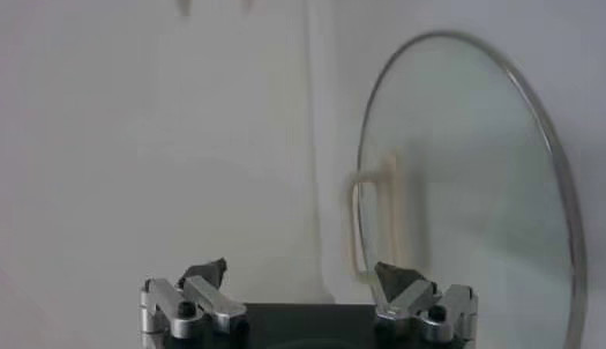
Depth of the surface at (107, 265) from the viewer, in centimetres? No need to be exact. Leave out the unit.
61

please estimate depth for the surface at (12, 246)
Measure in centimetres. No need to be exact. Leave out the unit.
58

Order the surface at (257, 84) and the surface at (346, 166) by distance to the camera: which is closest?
surface at (346, 166)

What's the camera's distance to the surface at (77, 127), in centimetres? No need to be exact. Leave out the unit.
59

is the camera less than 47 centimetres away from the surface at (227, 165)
No.

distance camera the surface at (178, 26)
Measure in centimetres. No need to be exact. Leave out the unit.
62

